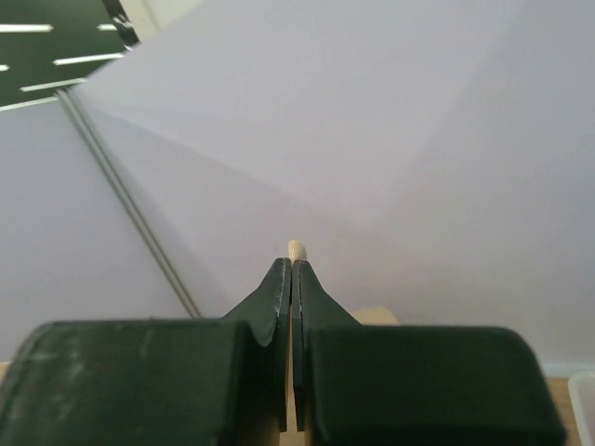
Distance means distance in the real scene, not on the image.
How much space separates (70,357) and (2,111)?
42.04 inches

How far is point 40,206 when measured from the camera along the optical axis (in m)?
0.858

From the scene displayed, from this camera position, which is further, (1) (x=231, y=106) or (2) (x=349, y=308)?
(2) (x=349, y=308)

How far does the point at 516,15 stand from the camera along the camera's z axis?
52.4 centimetres

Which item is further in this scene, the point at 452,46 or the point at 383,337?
the point at 452,46

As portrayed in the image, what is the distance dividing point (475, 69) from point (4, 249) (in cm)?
99.3

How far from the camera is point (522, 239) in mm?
669

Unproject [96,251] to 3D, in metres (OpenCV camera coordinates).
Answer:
(-0.531, 0.075, 0.946)

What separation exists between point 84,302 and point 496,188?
3.138 ft

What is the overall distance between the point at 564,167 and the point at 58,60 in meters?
3.655

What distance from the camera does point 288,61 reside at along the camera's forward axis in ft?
2.239

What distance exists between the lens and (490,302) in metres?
0.753

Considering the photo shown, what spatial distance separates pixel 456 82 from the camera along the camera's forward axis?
0.594 m

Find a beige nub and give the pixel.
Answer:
[297,250]

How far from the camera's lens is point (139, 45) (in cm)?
78.9

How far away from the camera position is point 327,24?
2.053 feet

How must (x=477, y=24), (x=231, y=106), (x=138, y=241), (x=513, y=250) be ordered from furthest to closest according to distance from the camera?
(x=138, y=241) > (x=231, y=106) > (x=513, y=250) > (x=477, y=24)

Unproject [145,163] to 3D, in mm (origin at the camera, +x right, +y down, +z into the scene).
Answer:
(-402, -156, 951)
